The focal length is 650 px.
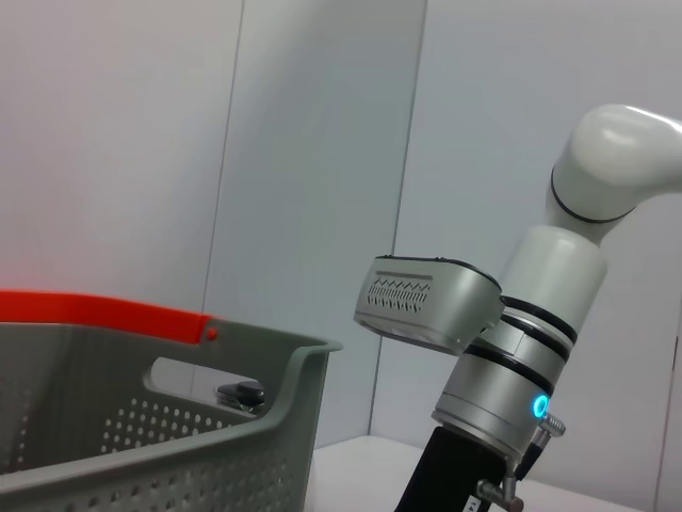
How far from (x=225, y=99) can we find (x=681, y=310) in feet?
1.987

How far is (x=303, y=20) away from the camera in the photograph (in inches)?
29.27

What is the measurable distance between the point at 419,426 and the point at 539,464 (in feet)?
0.556

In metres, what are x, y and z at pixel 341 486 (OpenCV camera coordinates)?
(0.008, 0.253, 0.728)

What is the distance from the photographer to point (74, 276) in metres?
0.524

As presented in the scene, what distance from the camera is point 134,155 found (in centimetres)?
56.4

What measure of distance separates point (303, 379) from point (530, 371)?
140 mm

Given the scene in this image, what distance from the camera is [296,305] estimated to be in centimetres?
78.5

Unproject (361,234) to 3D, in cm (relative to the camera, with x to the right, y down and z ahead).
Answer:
(3.8, -3.7, 89.8)

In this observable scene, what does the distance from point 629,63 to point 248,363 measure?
2.260 ft

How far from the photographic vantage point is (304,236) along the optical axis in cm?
78.3

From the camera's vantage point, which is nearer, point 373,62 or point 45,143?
point 45,143

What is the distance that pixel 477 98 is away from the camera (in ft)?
3.092

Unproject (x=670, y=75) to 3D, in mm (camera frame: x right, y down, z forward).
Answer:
(430, -237, 837)

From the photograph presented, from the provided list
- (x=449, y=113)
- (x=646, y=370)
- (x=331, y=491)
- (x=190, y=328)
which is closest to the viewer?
(x=190, y=328)

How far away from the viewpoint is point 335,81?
807mm

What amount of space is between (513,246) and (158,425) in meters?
0.583

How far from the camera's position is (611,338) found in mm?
843

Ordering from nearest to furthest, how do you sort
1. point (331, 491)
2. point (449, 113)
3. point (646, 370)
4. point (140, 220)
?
point (140, 220) → point (331, 491) → point (646, 370) → point (449, 113)

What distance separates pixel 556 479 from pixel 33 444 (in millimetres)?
653

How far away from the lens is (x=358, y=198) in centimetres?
88.1

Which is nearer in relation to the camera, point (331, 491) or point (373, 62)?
point (331, 491)

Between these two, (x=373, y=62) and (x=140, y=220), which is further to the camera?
(x=373, y=62)
